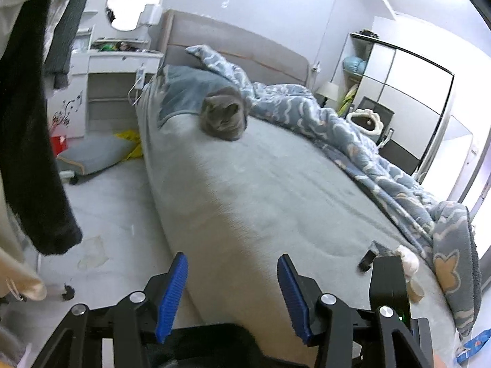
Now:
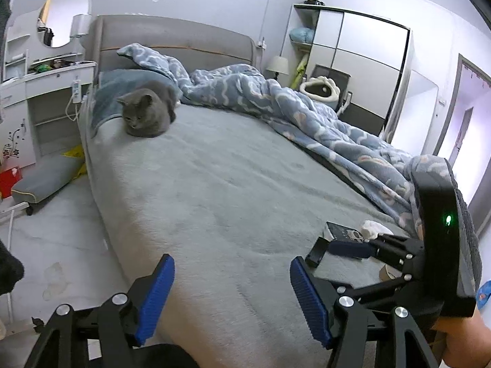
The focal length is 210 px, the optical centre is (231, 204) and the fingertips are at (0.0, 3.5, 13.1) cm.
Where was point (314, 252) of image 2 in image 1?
[366, 260]
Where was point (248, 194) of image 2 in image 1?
[317, 208]
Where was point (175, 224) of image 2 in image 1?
[266, 221]
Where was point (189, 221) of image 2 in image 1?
[277, 221]
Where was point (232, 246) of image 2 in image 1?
[310, 245]
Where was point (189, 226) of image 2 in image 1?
[277, 225]
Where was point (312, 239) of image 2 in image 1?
[363, 251]
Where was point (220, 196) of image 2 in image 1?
[296, 204]
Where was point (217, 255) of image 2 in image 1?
[300, 250]
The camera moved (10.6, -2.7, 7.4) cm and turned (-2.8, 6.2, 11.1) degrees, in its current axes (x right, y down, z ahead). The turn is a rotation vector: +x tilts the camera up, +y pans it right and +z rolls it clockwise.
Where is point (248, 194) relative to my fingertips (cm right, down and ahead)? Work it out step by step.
Match in image 1: (317, 208)
Lens distortion: too large to triangulate
Depth: about 37.1 cm
Right of the camera = (x - centre x) * depth / focal length = (248 - 231) * 37.1 / 210 = 3.0 cm
Down from the camera = (y - centre y) * depth / focal length = (194 - 204) * 37.1 / 210 = -1.8 cm
From the fingertips = (right, down, depth) - fingertips = (3.0, -1.8, 37.1) - (0.0, 3.5, 13.1) = (3.0, -5.3, 24.0) cm
Is that point where the fingertips would close? no
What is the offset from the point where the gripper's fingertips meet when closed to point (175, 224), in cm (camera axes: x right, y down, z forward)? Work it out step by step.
Match in image 1: (266, 221)
Lens distortion: small
With the camera's turn undone = (266, 221) rotated by (2.8, -6.2, -11.1) degrees = (245, 206)
Shift in x = 245 - 175 = 70 px
Pixels from centre = 245 - 231 = 14 px
Depth = (focal length * move right - pixels from centre * move ahead) / shift = (210 * 10.6 - 14 * 7.4) / 70 = (2226 - 103.6) / 70 = 2122.4 / 70 = 30.3 cm
Right of the camera: about -8.3 cm
Down from the camera: about 2.9 cm
From the fingertips = (right, down, depth) - fingertips = (-8.3, 2.9, 30.3) - (0.0, 3.5, 13.1) = (-8.3, -0.6, 17.2) cm
Is that point where the fingertips would close? no
